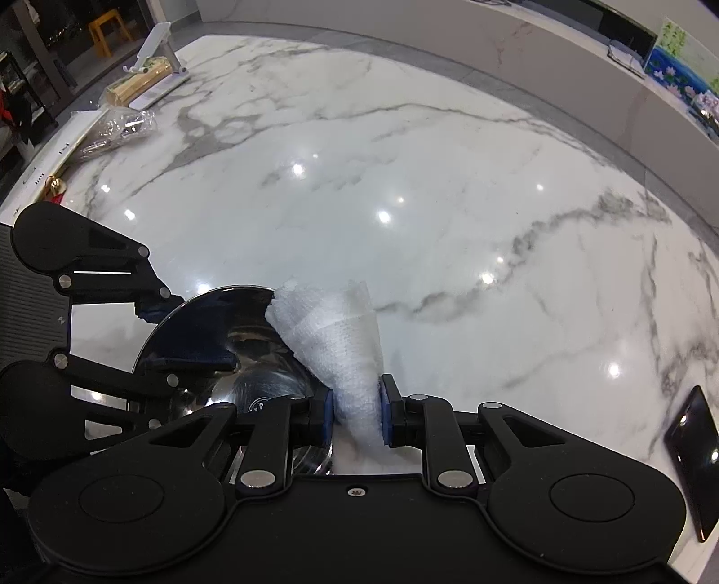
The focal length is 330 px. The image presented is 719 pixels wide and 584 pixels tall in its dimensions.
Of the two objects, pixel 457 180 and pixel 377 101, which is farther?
pixel 377 101

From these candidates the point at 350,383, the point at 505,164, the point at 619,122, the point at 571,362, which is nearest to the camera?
the point at 350,383

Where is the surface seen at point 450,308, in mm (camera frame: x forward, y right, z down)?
(241, 68, 5)

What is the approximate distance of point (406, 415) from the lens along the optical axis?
0.321ft

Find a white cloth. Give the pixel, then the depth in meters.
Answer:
(333, 337), 0.123 meters

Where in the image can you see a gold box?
(148, 74)

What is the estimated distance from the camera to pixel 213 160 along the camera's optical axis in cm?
32.0

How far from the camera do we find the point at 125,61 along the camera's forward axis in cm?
157.7

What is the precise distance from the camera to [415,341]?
0.23 metres

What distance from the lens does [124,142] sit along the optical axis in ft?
1.15

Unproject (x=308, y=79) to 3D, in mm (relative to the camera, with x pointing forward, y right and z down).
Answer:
(379, -65, -299)

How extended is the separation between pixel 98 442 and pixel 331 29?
186.2cm

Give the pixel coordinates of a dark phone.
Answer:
[692, 454]

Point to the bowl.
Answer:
(234,351)

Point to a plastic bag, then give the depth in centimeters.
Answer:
(117,128), 34.1 centimeters

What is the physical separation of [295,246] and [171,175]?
19.2cm

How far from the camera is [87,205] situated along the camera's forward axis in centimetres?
31.6

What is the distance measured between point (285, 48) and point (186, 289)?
448 millimetres

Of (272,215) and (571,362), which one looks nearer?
(571,362)

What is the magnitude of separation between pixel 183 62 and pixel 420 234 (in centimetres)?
58.8

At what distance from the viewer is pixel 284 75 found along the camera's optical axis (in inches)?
15.36

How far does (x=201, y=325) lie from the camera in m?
0.18
